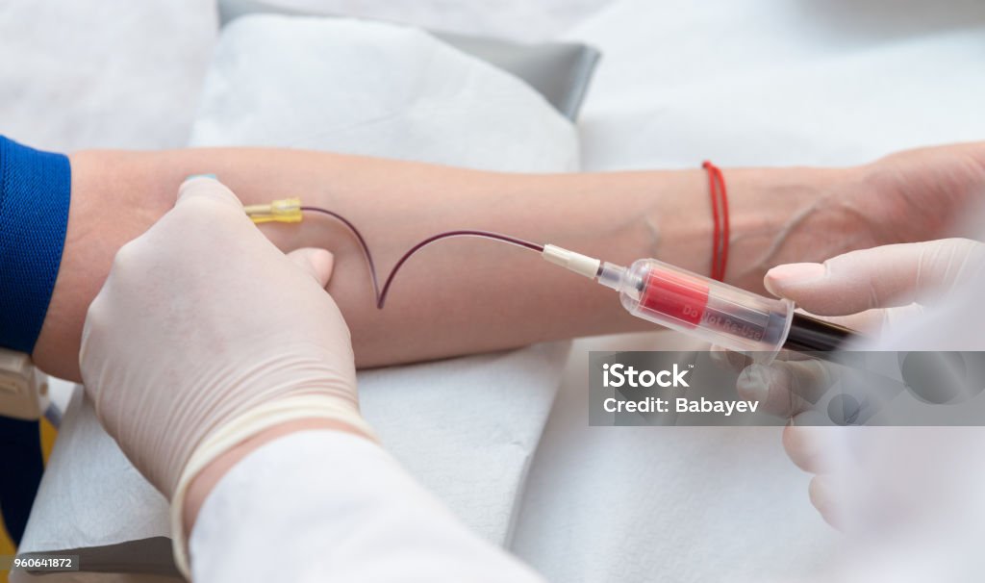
### Can you tell how far the white latex glove seen at (213, 340) is from the camera?
445 millimetres from the camera.

### Where along the depth axis is pixel (24, 447), counting from the camera?
That's 593 millimetres.

### From the camera, how far is pixel (43, 196)?
The depth is 518 millimetres.

### How far does pixel (516, 190) lie from the point of view of this shot?
Pixel (516, 190) sits about 569 millimetres away.

### Quick one: depth of pixel (0, 494)?
It's about 605 millimetres away.

